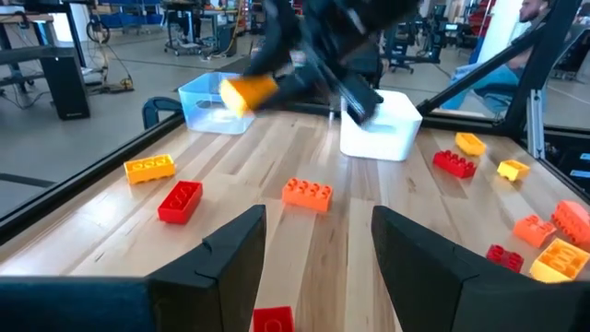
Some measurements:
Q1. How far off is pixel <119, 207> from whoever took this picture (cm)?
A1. 38.2 cm

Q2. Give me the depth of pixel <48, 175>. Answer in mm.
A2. 1922 mm

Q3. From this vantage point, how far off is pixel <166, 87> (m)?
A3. 3.728 m

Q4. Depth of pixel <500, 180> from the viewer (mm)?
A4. 507 mm

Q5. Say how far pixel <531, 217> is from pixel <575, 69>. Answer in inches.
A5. 209.6 in

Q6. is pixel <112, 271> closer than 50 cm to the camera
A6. yes

